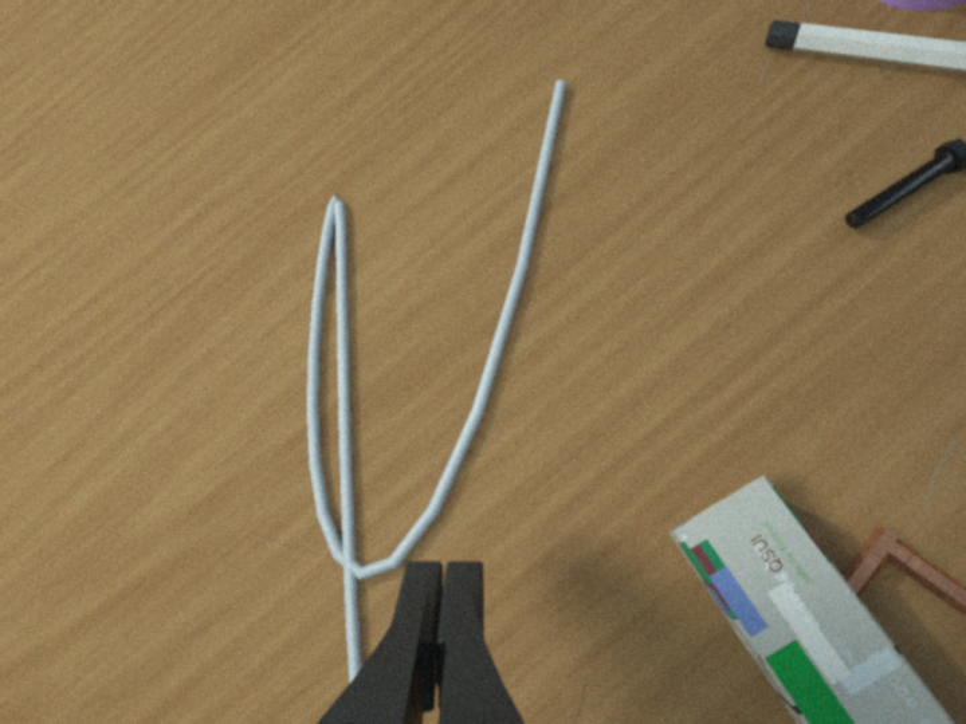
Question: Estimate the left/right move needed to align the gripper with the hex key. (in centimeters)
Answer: Right by 12.3 cm.

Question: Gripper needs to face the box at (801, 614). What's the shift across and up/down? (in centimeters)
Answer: Right by 8.8 cm; down by 1.1 cm.

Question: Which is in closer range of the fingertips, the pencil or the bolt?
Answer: The bolt.

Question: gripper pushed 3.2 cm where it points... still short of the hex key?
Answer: No.

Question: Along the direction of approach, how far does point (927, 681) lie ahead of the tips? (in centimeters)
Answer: 1.2 cm.

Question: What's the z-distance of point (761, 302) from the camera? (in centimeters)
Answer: 19.5 cm.

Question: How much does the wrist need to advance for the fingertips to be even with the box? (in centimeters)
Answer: 0.8 cm.

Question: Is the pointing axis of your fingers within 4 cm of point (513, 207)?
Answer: No.

